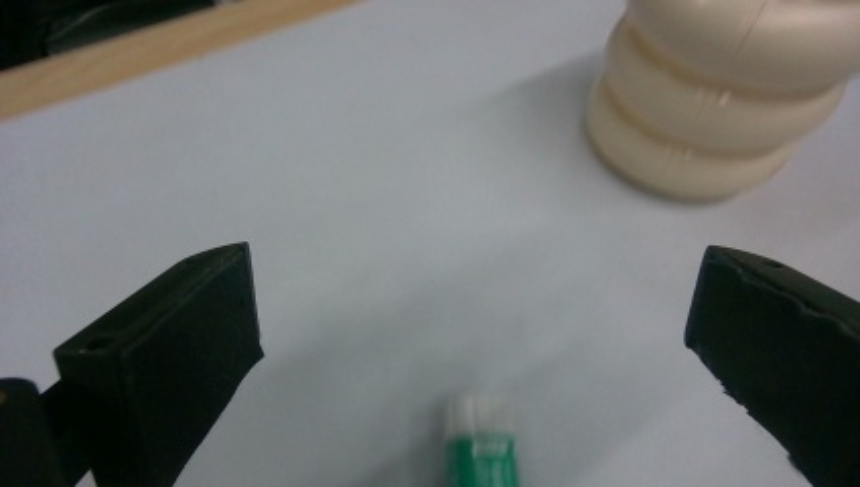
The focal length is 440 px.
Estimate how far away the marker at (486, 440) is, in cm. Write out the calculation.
Physical span ≈ 2.3 cm
Edges: (445, 440), (514, 440)
Span in pixels = 514 − 445 = 69 px
Distance from the camera = focal length × physical span ÷ span in pixels = 440 × 2.3 ÷ 69 = 14.7 cm
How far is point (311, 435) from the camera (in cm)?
16.8
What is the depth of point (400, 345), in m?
0.19
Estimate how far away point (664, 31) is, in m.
0.17
